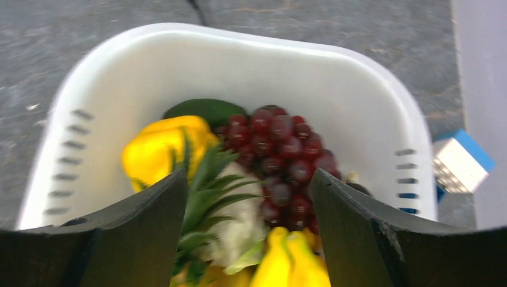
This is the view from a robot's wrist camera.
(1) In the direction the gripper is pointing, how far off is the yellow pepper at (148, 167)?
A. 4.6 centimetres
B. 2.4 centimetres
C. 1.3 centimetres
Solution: A.
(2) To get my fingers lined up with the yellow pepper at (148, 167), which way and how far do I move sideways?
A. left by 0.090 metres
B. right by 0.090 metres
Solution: A.
